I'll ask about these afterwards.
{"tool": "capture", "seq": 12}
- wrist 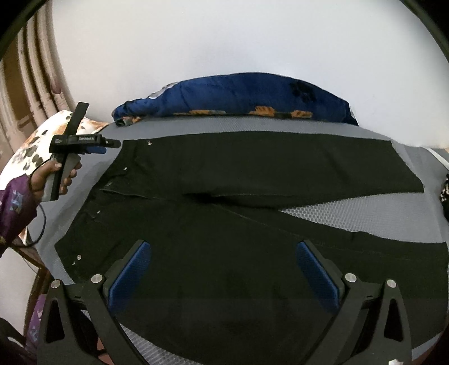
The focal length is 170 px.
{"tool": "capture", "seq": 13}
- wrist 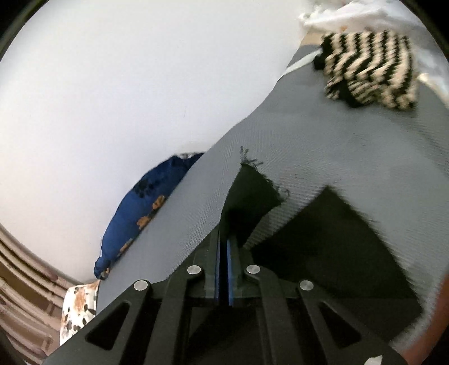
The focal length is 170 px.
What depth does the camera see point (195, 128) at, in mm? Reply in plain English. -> Point (195, 128) lies at roughly 533 millimeters from the camera.
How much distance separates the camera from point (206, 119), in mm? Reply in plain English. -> The estimated depth of point (206, 119) from the camera is 524 millimeters.
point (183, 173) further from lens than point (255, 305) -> yes
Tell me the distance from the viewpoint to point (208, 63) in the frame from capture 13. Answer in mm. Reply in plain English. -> Measured from the camera, point (208, 63) in the frame from capture 13 is 425 millimeters away.
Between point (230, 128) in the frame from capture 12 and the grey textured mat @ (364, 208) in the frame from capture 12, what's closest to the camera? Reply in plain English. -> For point (230, 128) in the frame from capture 12 versus the grey textured mat @ (364, 208) in the frame from capture 12, closer to the camera is the grey textured mat @ (364, 208) in the frame from capture 12.
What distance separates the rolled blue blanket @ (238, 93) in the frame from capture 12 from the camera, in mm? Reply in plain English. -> From where the picture was taken, the rolled blue blanket @ (238, 93) in the frame from capture 12 is about 409 millimeters away.
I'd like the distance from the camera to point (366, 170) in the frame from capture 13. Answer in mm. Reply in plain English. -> The distance from the camera to point (366, 170) in the frame from capture 13 is 178 millimeters.
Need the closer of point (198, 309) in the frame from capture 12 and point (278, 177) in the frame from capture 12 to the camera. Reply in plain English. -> Weighing point (198, 309) in the frame from capture 12 against point (278, 177) in the frame from capture 12 for camera distance, the nearer is point (198, 309) in the frame from capture 12.
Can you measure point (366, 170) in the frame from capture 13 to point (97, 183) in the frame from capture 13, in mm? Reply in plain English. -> The 3D distance between point (366, 170) in the frame from capture 13 and point (97, 183) in the frame from capture 13 comes to 789 millimeters.
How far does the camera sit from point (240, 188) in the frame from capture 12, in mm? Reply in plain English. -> In camera coordinates, point (240, 188) in the frame from capture 12 has a depth of 254 millimeters.
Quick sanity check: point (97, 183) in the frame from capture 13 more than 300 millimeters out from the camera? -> yes
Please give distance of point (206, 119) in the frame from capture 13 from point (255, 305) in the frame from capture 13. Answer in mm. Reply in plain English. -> Measured in 3D, the distance from point (206, 119) in the frame from capture 13 to point (255, 305) in the frame from capture 13 is 543 millimeters.
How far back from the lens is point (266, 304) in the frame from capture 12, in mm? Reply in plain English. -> Point (266, 304) in the frame from capture 12 is at a depth of 152 millimeters.
